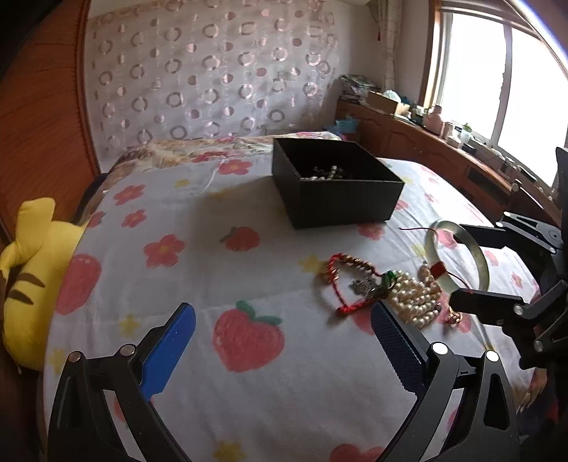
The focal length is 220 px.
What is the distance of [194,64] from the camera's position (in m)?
1.252

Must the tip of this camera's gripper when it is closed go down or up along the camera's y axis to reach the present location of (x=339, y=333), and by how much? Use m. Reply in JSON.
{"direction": "down", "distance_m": 0.031}

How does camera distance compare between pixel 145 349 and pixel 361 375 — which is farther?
pixel 361 375

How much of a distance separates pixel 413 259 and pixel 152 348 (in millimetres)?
234

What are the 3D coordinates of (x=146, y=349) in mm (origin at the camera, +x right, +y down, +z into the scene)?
(-53, 41, 64)

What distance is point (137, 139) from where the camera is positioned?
1.489 m

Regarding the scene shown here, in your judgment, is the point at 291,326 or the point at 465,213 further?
the point at 465,213

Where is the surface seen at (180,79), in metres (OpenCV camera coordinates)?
(-0.858, -1.351, 1.299)

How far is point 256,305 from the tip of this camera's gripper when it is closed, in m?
0.035

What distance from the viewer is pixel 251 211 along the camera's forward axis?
239 millimetres

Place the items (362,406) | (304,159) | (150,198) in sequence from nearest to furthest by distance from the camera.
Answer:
1. (362,406)
2. (150,198)
3. (304,159)

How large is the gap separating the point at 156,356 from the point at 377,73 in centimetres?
251.9

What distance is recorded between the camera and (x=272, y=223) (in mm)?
227

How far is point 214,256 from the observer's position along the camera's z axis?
0.618 feet

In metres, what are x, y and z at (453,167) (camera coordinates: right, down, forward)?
(1.063, -0.465, 1.006)

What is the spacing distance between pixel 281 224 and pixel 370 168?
5.79 inches

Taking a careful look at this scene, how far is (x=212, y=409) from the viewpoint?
0.098 metres

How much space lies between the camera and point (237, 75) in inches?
57.37

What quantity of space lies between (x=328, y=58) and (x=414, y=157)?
1.275 m

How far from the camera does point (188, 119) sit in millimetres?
1576

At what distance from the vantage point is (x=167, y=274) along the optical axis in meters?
0.168

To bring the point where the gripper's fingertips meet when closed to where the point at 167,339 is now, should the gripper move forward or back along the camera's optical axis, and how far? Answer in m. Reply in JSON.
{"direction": "back", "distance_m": 0.055}

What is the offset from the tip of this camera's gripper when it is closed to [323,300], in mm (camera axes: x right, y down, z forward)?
(31, 11, 34)

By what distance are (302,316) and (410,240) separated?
0.542 ft

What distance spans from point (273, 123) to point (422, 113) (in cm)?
139.2

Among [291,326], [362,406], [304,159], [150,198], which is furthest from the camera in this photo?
[304,159]

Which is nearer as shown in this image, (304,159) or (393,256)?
(393,256)
